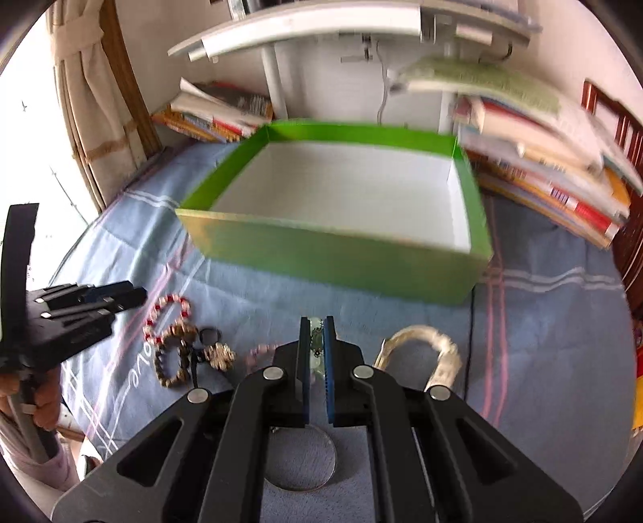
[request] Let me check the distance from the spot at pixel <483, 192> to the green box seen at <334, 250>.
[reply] 24.4cm.
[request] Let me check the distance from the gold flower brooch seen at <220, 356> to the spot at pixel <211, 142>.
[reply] 47.8cm.
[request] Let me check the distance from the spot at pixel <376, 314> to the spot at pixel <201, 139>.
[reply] 53.3cm.
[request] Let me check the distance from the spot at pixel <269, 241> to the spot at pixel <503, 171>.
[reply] 32.3cm.
